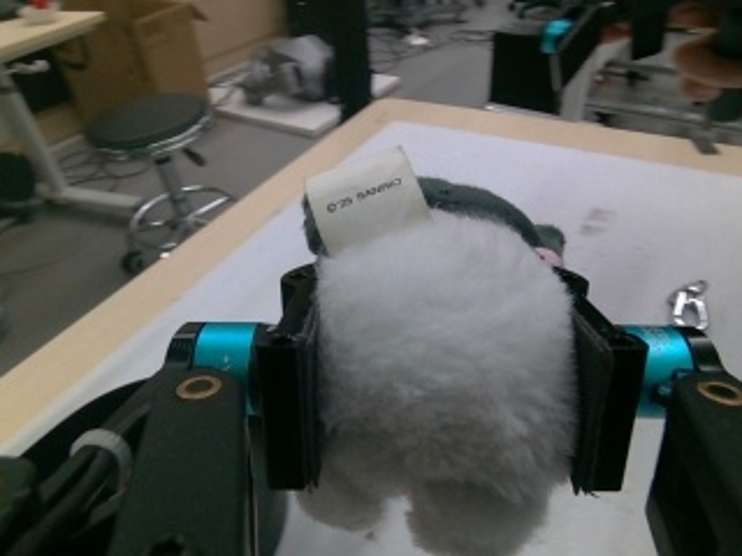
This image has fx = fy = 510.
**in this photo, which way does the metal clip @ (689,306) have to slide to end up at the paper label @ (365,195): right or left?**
Left.

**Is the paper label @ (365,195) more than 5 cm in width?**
No.

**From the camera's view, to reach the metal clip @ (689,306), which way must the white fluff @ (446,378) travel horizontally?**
Right.

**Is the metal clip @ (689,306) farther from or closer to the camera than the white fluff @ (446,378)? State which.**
Farther.

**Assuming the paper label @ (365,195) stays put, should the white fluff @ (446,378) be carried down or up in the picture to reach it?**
Up.

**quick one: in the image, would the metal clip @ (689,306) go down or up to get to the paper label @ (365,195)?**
Up.

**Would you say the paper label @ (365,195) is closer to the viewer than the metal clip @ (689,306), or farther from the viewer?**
Closer.

